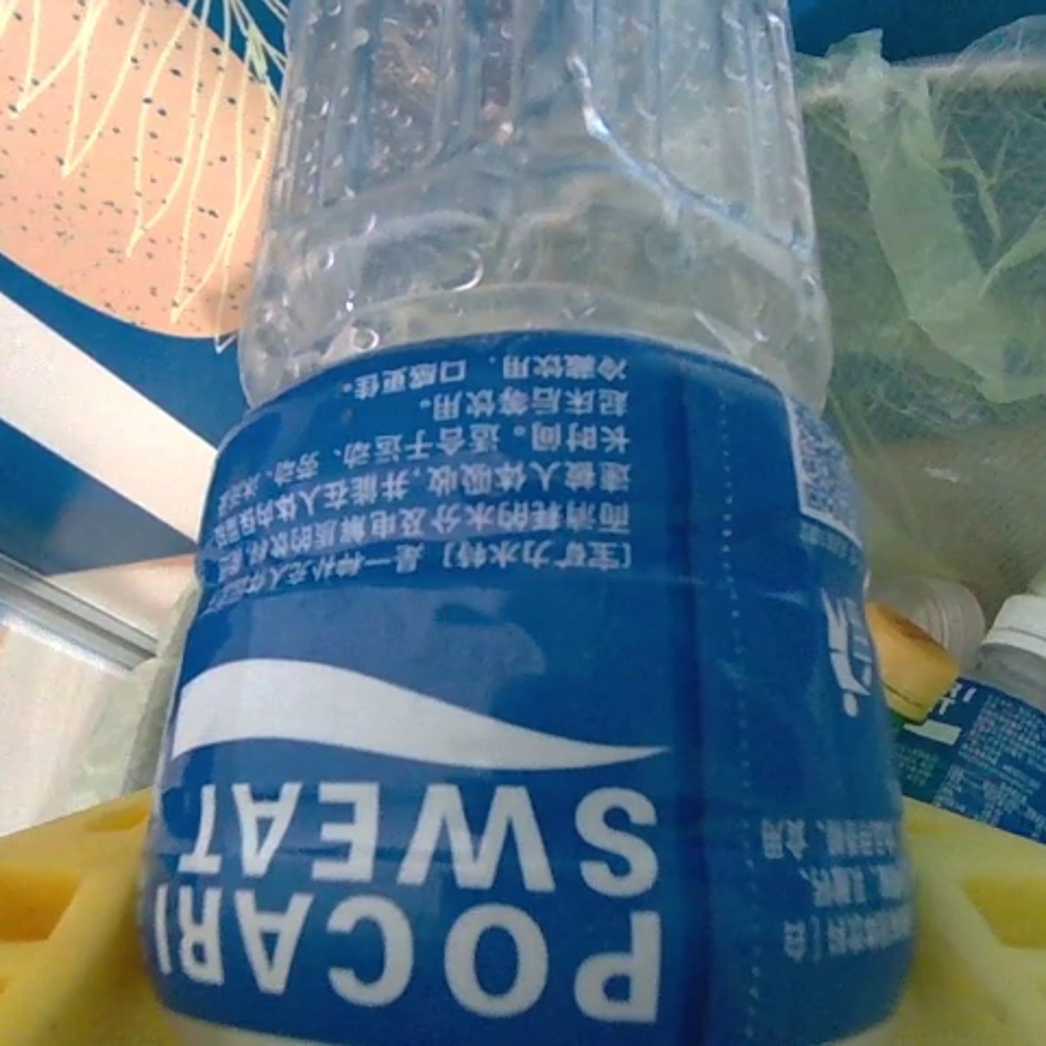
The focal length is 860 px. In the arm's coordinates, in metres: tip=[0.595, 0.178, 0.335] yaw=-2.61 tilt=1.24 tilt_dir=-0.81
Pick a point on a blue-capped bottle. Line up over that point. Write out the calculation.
Blue-capped bottle: at (526, 768)
Spot straight below the gripper: (522, 829)
Error right in the picture ≈ 0.023 m
Error up in the picture ≈ -0.011 m (as if seen from straight overhead; perspective puts the point's pixel above the landing spot)
Picture right, in the arm's axes = (cos(yaw), sin(yaw)) = (cos(-2.61), sin(-2.61)) = (-0.862, -0.507)
Picture up, in the arm's axes = (-sin(yaw), cos(yaw)) = (0.507, -0.862)
Move = error right × picture right + error up × picture up = 0.023 × (-0.862, -0.507) + (-0.011) × (0.507, -0.862) = (-0.025, -0.002) m
New position = tip + move = (0.595, 0.178) + (-0.025, -0.002) = (0.570, 0.176) m
Length of the move = √((-0.025)² + (-0.002)²) = 0.025 m
Lined up already (within 0.02 m)? 0.025 ≥ 0.02, so no
